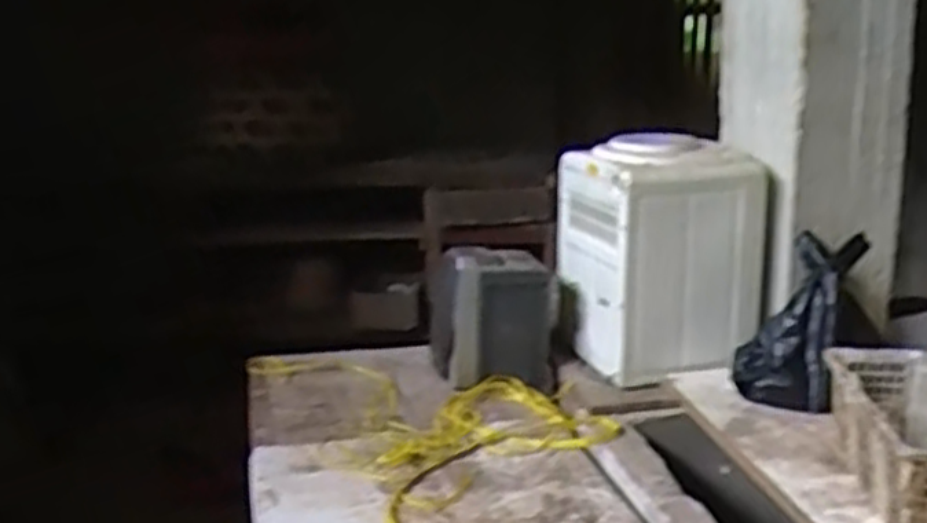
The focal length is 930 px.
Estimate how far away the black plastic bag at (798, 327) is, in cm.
161.6
